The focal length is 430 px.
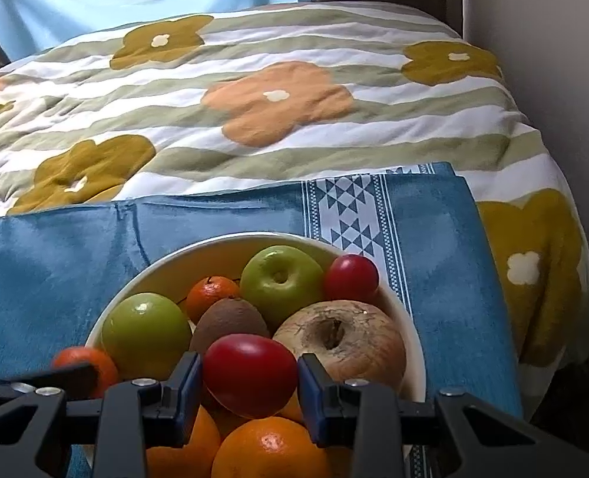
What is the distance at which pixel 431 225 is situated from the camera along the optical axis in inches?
12.88

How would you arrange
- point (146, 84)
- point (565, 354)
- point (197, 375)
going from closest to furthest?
point (197, 375)
point (565, 354)
point (146, 84)

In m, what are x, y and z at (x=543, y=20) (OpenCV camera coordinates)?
(0.585, -0.500, 0.798)

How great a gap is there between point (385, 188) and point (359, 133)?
1.326ft

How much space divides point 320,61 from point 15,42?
4.213ft

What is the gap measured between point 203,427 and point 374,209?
215 millimetres

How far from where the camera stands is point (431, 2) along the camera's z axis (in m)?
1.231

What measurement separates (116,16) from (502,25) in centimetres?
127.1

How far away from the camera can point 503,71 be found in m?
1.054

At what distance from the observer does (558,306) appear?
499 mm

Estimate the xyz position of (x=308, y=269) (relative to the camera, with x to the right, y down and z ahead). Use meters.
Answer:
(0.008, 0.017, 0.253)

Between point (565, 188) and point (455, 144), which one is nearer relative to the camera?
point (565, 188)

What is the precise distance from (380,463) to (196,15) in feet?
4.146

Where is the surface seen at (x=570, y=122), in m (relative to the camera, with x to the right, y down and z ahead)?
(0.608, -0.256, 0.798)

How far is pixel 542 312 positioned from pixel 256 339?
0.496 m

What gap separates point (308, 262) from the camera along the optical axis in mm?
257

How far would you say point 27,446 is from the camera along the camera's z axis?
0.195 ft

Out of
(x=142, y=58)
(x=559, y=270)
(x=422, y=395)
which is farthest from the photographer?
(x=142, y=58)

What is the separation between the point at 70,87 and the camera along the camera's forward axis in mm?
969

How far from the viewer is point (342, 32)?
0.979m

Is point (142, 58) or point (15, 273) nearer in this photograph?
point (15, 273)

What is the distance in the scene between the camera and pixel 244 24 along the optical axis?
1.038m
